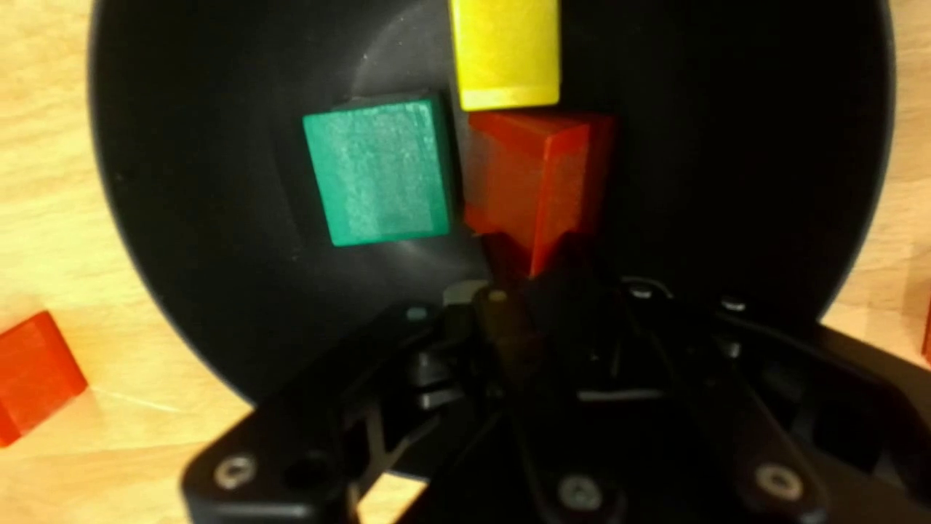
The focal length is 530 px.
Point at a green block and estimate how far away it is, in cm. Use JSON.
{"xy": [380, 148], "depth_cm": 16.2}
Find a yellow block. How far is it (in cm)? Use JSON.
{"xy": [505, 30], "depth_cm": 14.2}
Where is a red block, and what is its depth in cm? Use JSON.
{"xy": [44, 380], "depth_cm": 22.2}
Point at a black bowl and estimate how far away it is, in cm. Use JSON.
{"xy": [745, 86], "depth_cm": 14.8}
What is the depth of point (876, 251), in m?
0.171
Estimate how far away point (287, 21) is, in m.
0.162
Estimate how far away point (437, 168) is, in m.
0.163
